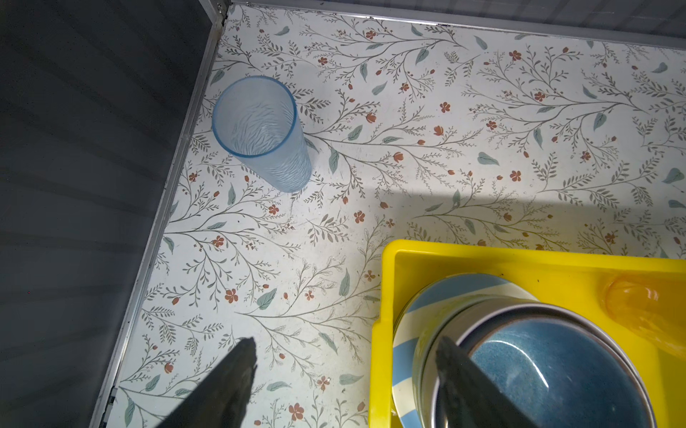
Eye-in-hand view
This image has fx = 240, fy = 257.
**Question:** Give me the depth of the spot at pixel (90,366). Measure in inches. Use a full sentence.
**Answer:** The spot at pixel (90,366) sits 13.5 in from the camera.

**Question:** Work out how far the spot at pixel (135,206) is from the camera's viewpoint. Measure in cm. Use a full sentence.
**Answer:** The spot at pixel (135,206) has a depth from the camera of 37.4 cm.

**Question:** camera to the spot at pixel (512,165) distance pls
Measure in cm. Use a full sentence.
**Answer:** Looking through the camera, the spot at pixel (512,165) is about 35.6 cm away.

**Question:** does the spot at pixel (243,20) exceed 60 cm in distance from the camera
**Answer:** no

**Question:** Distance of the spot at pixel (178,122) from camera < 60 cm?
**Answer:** yes

